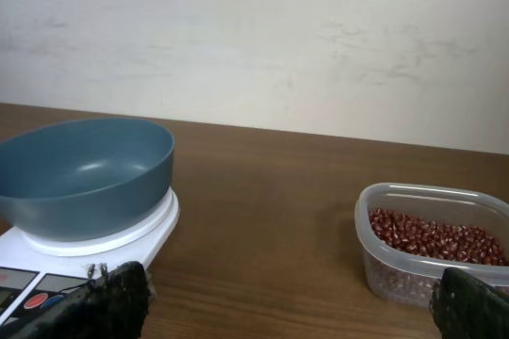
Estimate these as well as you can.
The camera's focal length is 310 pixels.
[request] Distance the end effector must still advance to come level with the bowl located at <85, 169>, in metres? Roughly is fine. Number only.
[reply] 0.26
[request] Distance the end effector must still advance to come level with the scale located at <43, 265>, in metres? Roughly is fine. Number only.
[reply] 0.14
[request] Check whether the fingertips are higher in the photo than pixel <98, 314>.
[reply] yes
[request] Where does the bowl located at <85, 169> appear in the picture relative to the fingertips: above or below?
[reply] above
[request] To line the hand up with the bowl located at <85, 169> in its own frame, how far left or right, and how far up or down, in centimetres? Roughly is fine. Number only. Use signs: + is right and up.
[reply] -25, -8
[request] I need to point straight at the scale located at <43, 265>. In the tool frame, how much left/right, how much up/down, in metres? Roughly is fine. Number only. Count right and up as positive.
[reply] -0.23, -0.12
